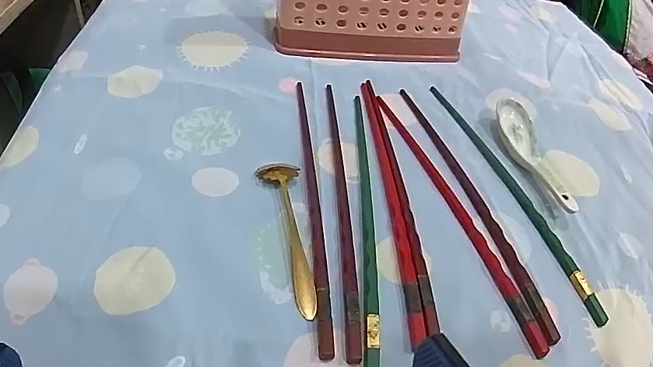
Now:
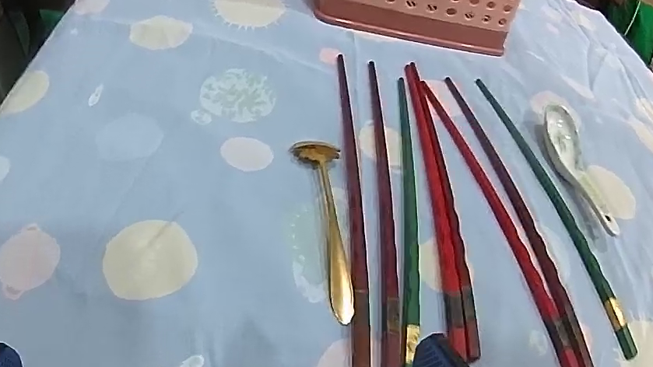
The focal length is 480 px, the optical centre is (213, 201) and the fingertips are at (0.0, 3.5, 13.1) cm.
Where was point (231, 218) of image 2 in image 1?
[204, 239]
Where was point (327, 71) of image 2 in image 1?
[287, 100]
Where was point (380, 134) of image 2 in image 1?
[337, 149]
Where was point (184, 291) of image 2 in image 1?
[165, 304]
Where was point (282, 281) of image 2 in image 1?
[251, 288]
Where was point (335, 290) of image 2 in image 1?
[298, 290]
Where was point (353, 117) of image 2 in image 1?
[312, 138]
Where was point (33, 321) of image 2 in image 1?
[37, 339]
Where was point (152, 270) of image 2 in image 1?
[136, 289]
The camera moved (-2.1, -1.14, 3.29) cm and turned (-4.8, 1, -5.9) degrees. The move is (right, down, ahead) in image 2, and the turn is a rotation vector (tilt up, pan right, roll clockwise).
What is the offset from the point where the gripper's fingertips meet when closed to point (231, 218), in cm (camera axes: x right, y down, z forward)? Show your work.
Same point in image 1: (204, 239)
Lens distortion: small
Without the rotation = (204, 239) rotated by (4.8, -1, 5.9) degrees = (194, 197)
Parallax in x = 194 - 231 = -37 px
Pixels from centre = 194 - 213 = -19 px
Depth = (focal length * move right - pixels from centre * move ahead) / parallax = (480 * (-2.1) - (-19) * 3.29) / (-37) = (-1008 - (-62.51)) / (-37) = -945.49 / (-37) = 25.6 cm
Right of the camera = (x - centre x) * depth / focal length = (231 - 213) * 25.6 / 480 = 1.0 cm
Down from the camera = (y - centre y) * depth / focal length = (218 - 201) * 25.6 / 480 = 0.9 cm
From the fingertips = (right, down, depth) - fingertips = (1.0, 0.9, 25.6) - (0.0, 3.5, 13.1) = (1.0, -2.6, 12.5) cm
Between the fingers? no
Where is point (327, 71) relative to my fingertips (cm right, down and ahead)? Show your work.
Same point in image 1: (287, 100)
Lens distortion: too large to triangulate
Depth by eye ≈ 32.9 cm
Right of the camera ≈ 8.1 cm
Down from the camera ≈ -9.3 cm
From the fingertips = (right, down, depth) - fingertips = (8.1, -9.3, 32.9) - (0.0, 3.5, 13.1) = (8.1, -12.8, 19.8) cm
Between the fingers? no
